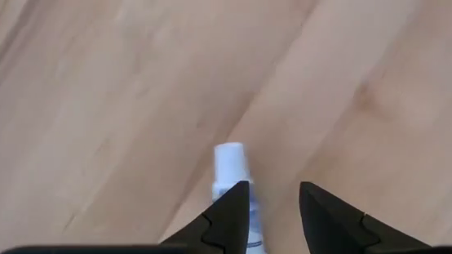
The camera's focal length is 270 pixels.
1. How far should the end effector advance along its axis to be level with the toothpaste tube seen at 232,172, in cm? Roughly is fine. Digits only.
4
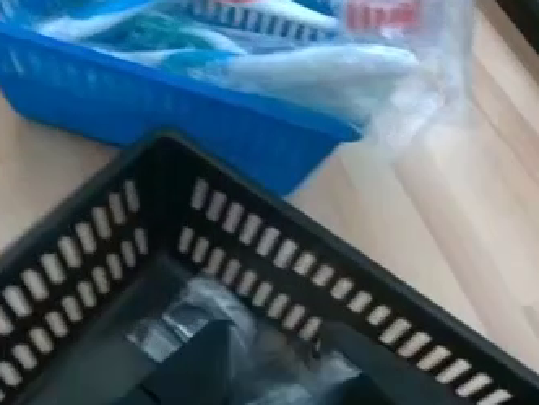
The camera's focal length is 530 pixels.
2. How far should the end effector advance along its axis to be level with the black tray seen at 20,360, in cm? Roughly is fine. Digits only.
4
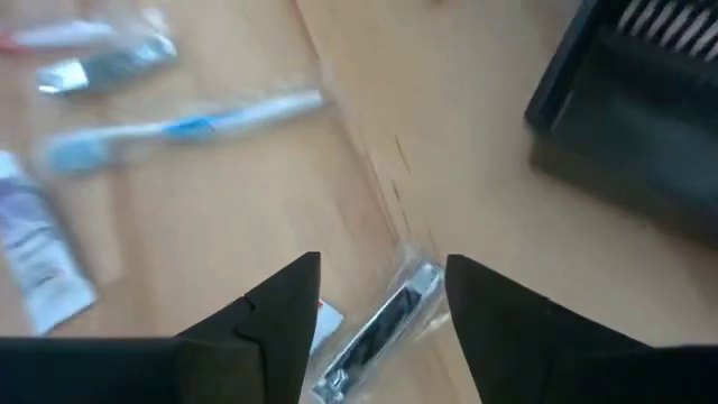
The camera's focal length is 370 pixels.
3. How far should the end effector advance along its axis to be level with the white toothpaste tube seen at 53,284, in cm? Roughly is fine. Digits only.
6
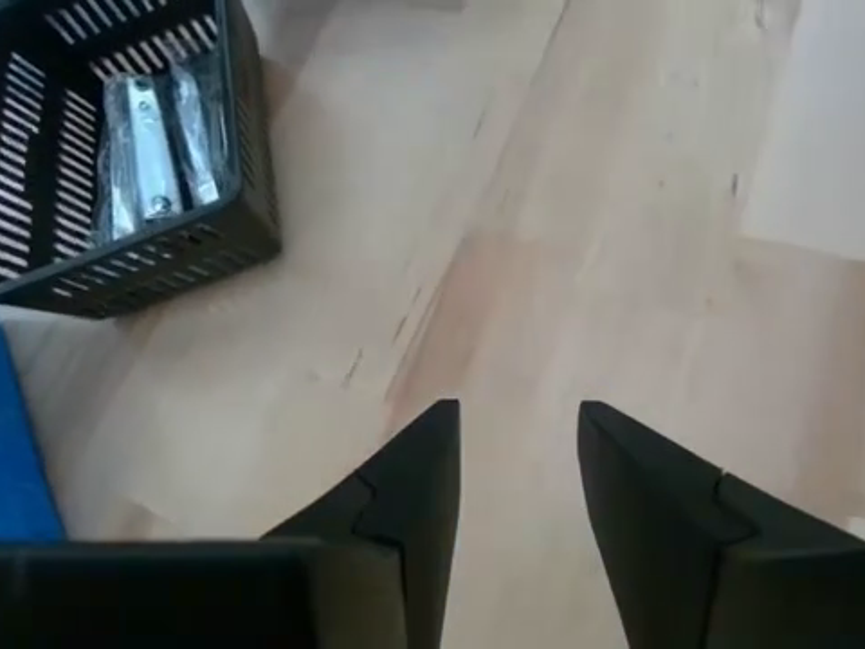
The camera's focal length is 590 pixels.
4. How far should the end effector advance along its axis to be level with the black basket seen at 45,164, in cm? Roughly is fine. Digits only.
16
